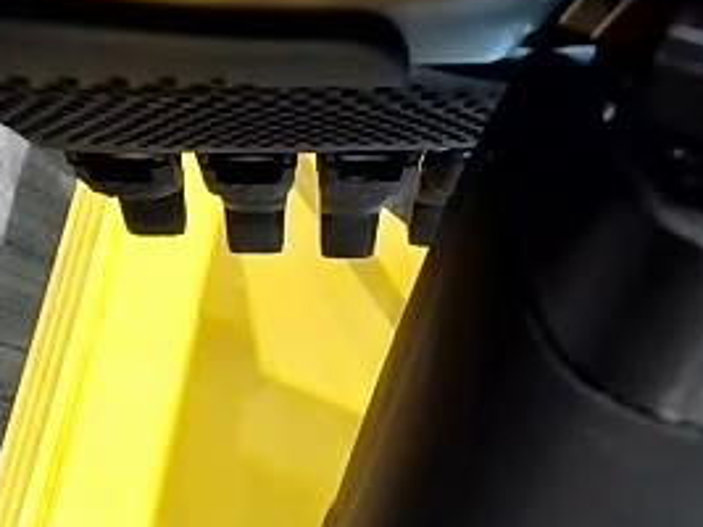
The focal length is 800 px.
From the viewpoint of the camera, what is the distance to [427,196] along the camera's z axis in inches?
6.18

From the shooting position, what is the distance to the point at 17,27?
0.204 feet

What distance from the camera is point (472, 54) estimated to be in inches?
2.73

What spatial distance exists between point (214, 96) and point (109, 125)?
0.058 ft

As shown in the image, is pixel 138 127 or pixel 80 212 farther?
pixel 80 212

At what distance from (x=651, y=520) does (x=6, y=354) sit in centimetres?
62.9

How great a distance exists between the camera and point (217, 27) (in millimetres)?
63

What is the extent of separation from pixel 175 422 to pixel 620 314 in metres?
0.501

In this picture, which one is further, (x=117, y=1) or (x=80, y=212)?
(x=80, y=212)

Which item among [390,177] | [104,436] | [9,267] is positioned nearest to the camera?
[390,177]

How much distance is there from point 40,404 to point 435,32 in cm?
47.3

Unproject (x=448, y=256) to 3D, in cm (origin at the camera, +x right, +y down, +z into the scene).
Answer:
(0.9, -0.1, 7.6)

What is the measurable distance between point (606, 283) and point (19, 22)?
4.9 cm

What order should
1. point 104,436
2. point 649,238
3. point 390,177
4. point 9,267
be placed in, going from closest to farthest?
point 649,238
point 390,177
point 104,436
point 9,267

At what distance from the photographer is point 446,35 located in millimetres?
66

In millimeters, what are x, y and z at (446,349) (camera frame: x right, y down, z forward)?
(9, 8, 74)

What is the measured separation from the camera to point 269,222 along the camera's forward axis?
0.611 ft

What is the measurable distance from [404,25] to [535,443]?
0.036 metres

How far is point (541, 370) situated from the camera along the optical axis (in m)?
0.066

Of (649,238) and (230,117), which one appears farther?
(230,117)

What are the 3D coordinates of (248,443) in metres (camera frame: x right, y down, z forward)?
(-0.076, 0.132, 0.577)

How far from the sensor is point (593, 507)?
6.9 cm

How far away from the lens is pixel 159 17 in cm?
6.2
